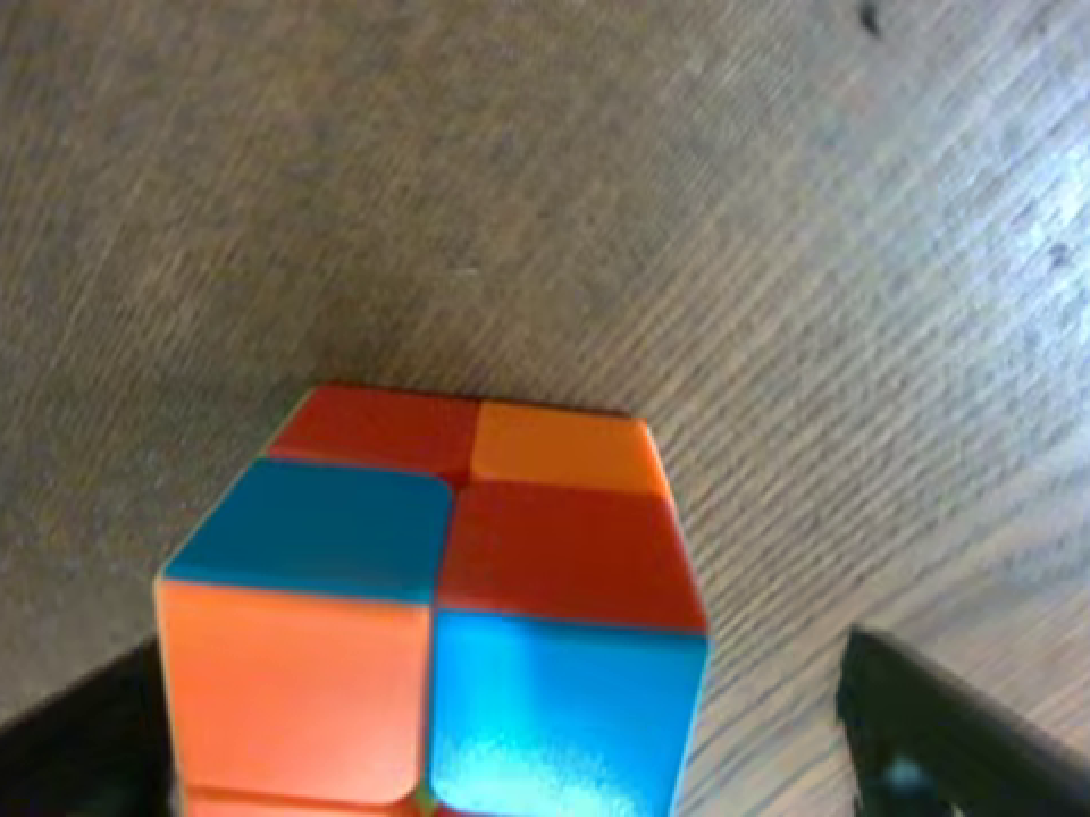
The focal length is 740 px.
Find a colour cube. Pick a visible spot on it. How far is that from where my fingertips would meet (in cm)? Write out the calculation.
Where the fingertips would meet: pixel (493, 676), depth: about 9.5 cm
Colour cube: pixel (434, 627), depth: about 6.3 cm
Ahead = object depth - fingertip depth = 6.3 - 9.5 = -3.2 cm
Right of the fingertips: about -0.5 cm
Down from the fingertips: about -1.6 cm
Straight-line distance = sqrt(ahead^2 + right^2 + down^2) = sqrt((-3.2)^2 + (-0.5)^2 + (-1.6)^2) = 3.6 cm
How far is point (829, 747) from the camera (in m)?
0.13
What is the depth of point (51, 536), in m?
0.12
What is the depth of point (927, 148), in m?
0.09
